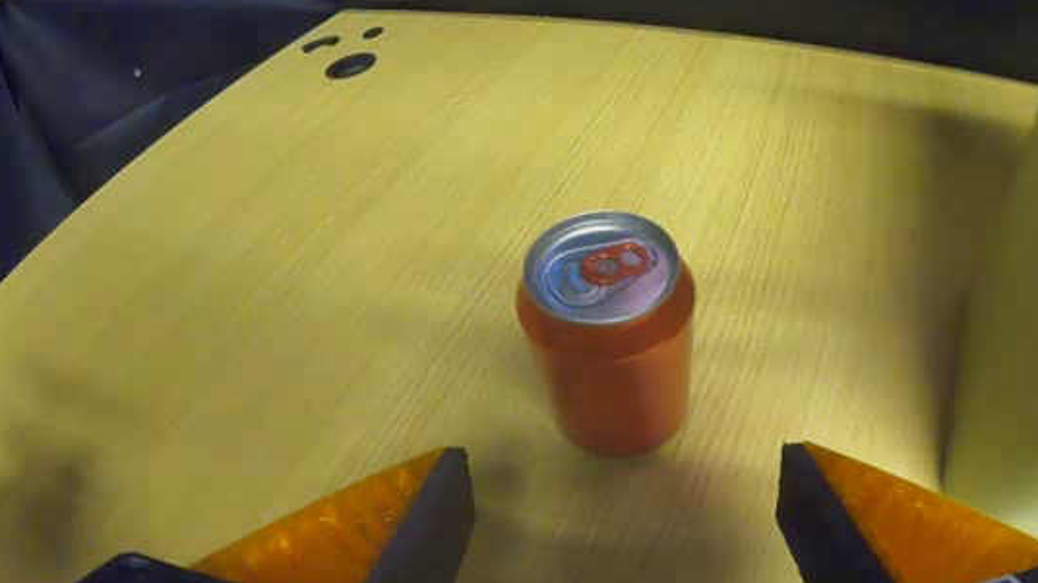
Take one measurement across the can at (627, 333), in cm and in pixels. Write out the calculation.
Actual span ≈ 5.2 cm
Endpoints: (527, 333), (688, 333)
Apparent span = 688 - 527 = 161 px
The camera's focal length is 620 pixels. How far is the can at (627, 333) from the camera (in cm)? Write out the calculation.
Distance = focal length · actual span / apparent span = 620 · 5.2 / 161 = 20.0 cm
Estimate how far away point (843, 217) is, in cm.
36.6
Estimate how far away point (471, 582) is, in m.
0.206
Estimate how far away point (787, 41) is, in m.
0.545
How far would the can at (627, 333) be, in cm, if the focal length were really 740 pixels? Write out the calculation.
Distance = focal length · actual span / apparent span = 740 · 5.2 / 161 = 23.9 cm
